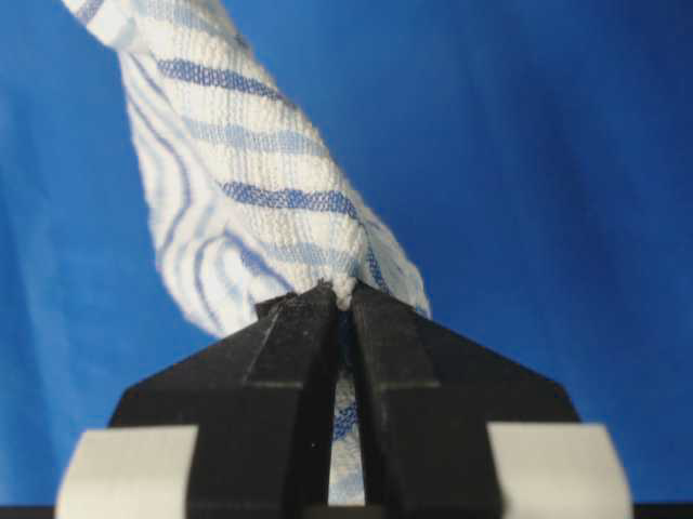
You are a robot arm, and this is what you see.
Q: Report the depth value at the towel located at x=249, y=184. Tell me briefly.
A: The distance from the camera to the towel located at x=249, y=184 is 164 millimetres.
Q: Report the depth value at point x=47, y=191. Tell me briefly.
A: The distance from the camera to point x=47, y=191 is 361 millimetres.
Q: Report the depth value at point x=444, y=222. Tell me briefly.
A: The distance from the camera to point x=444, y=222 is 372 millimetres.
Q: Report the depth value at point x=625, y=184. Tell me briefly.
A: The distance from the camera to point x=625, y=184 is 373 millimetres.
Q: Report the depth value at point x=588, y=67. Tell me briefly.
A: The distance from the camera to point x=588, y=67 is 376 millimetres.
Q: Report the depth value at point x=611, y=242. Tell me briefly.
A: The distance from the camera to point x=611, y=242 is 371 millimetres.
